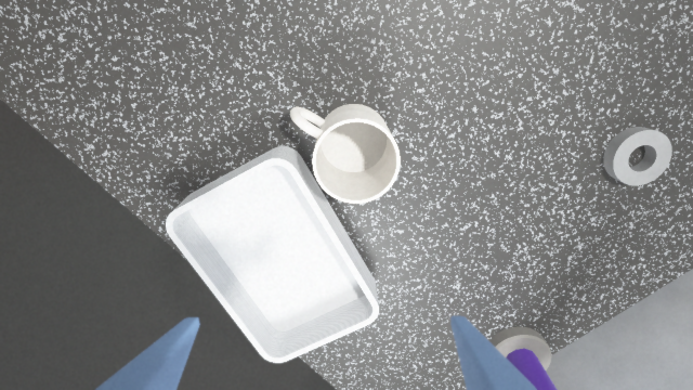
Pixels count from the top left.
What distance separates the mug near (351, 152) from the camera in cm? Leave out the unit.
48.2
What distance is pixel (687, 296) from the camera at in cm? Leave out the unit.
58.4
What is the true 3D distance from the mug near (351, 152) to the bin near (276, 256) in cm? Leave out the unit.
17.0
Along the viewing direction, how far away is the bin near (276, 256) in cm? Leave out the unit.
53.1
